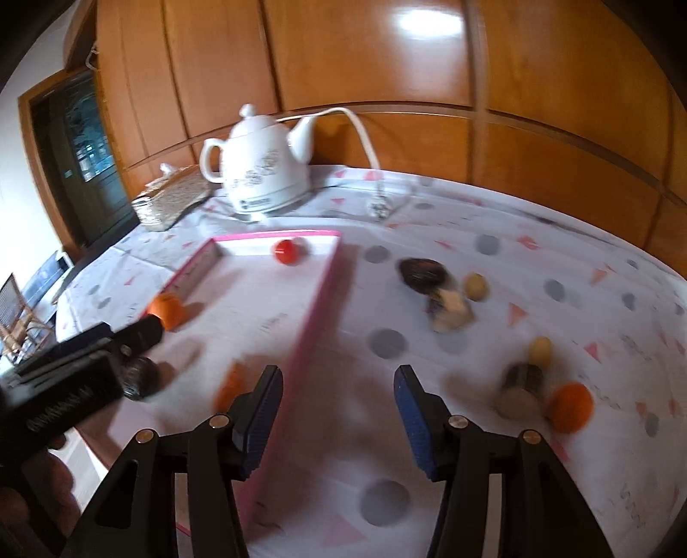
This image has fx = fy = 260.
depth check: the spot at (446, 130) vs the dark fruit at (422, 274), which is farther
the spot at (446, 130)
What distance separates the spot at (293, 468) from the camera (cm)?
14.0 centimeters
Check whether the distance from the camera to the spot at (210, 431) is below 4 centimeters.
no
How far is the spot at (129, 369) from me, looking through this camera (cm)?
17.7 centimeters
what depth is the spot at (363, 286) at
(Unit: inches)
10.0 inches
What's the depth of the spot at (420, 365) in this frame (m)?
0.187 meters
